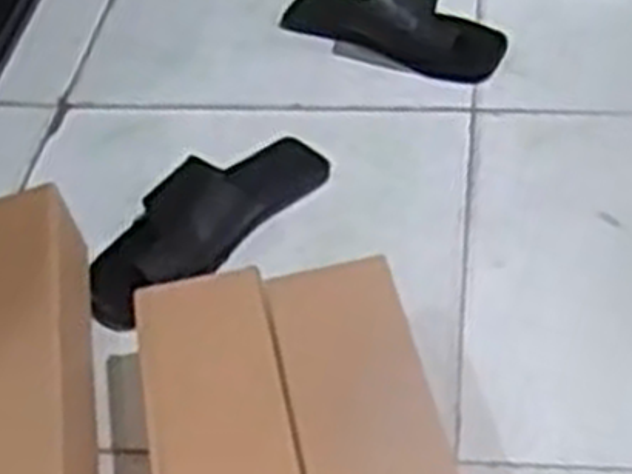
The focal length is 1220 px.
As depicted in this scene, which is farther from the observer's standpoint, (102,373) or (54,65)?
(54,65)

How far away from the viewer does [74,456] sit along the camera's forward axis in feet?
2.659

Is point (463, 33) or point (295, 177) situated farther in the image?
point (463, 33)

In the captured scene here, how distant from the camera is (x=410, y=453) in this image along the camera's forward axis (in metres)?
0.745

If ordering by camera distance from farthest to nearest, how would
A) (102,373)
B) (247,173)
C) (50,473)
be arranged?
1. (247,173)
2. (102,373)
3. (50,473)

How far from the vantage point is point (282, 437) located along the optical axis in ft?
2.541

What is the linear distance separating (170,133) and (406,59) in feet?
0.783

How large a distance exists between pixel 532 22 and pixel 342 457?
0.617 metres

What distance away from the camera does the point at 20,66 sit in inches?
48.37

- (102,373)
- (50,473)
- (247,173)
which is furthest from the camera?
(247,173)

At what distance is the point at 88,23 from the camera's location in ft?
4.201

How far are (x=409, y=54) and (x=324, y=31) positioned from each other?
0.094m

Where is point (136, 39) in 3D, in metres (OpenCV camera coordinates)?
(-0.183, -0.202, 1.251)

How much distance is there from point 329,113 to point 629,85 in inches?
11.32

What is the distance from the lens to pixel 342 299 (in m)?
0.852

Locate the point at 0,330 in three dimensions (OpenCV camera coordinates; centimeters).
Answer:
(-21.5, 6.3, 86.8)

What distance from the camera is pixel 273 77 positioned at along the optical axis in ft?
3.890

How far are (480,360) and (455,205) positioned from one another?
17.1 centimetres

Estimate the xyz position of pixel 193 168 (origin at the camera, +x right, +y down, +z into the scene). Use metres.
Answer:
(-0.102, -0.058, 1.035)

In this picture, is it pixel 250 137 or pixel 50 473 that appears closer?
pixel 50 473

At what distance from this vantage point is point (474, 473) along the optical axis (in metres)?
0.831

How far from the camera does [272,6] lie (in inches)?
49.81

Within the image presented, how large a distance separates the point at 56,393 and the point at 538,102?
540mm
